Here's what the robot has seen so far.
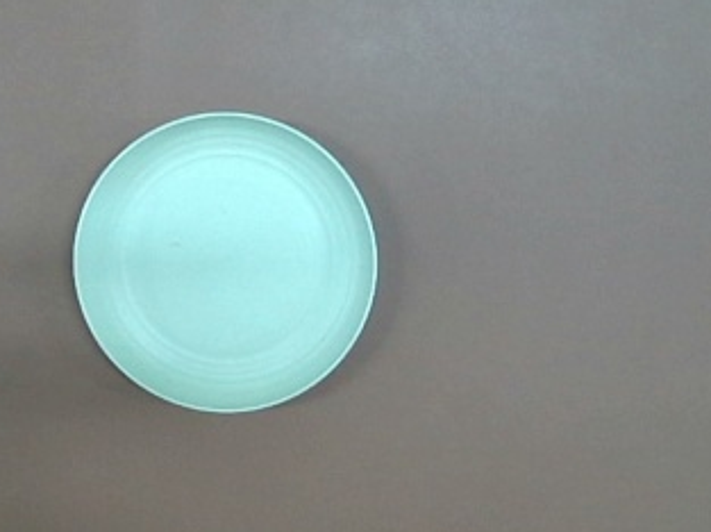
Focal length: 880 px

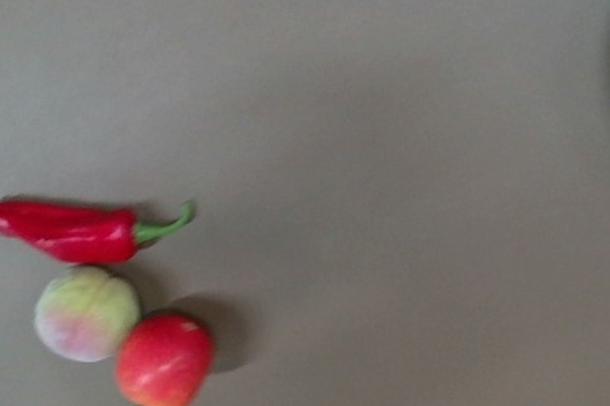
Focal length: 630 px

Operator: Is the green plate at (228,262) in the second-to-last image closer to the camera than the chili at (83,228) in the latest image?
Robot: No
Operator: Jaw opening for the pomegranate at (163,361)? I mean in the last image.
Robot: 71mm
